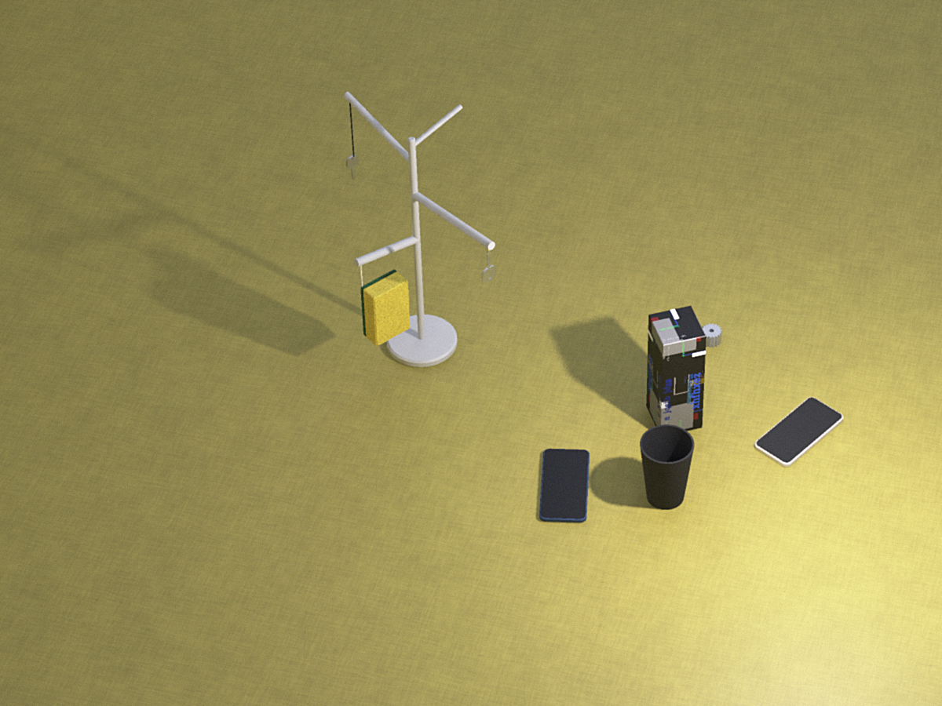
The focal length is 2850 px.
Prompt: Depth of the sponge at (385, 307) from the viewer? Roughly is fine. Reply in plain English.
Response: Roughly 4.3 metres from the viewpoint.

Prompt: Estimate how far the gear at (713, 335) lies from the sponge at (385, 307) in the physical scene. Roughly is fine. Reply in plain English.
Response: Around 0.5 metres.

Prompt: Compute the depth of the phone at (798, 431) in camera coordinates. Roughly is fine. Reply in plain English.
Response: The phone at (798, 431) sits about 4.3 metres away.

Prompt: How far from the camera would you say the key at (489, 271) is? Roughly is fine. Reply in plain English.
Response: 4.2 metres from the camera.

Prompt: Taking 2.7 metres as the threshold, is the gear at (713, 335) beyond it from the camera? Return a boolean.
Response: True

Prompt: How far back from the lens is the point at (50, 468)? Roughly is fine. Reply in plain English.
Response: The camera is 4.3 metres from the point at (50, 468).

